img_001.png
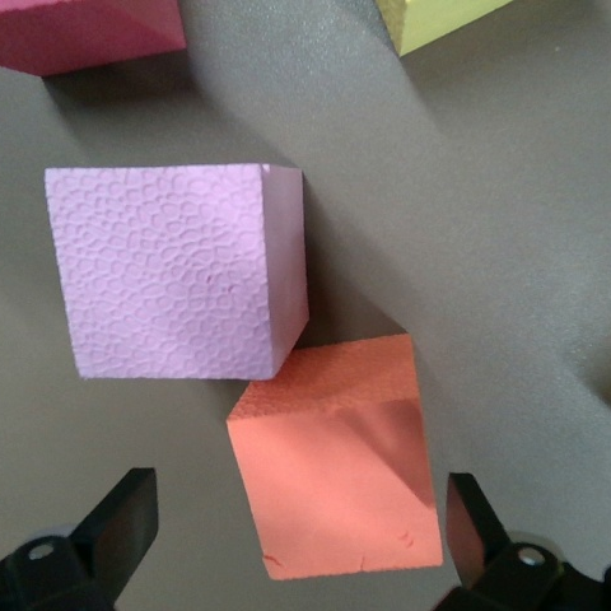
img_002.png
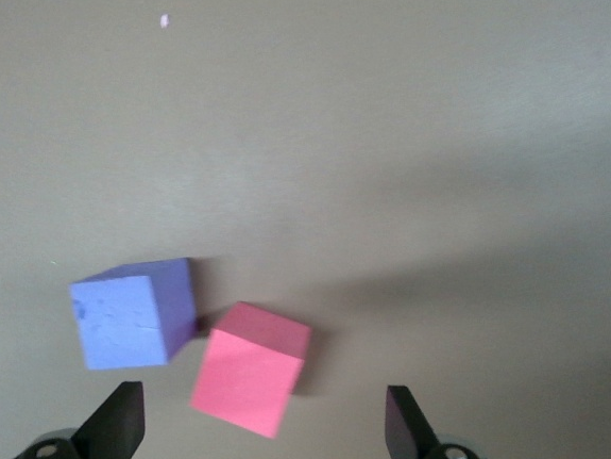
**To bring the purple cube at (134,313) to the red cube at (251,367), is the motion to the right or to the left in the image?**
Right.

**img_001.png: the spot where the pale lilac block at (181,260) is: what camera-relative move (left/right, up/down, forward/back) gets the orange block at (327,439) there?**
Left: 39 millimeters / up: 52 millimeters / back: 16 millimeters.

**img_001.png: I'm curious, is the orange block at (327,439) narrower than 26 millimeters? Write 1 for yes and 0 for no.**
0

